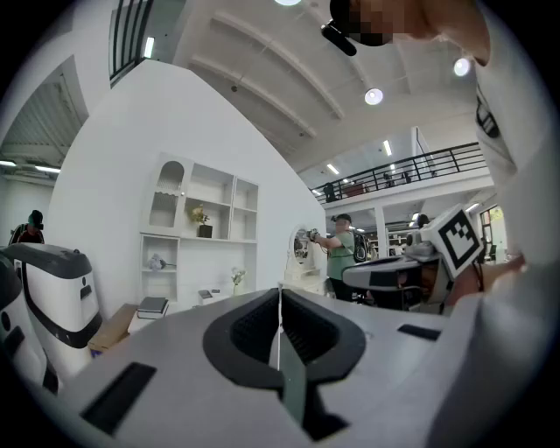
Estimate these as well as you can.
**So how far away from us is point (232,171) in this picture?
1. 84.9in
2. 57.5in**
2.

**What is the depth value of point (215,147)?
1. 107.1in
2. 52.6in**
2.

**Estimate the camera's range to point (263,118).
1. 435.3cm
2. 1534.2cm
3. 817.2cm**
1.

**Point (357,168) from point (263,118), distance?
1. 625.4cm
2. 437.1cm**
2.

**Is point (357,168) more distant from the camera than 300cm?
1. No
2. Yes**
2.

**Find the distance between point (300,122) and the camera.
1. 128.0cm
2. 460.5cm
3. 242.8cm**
2.

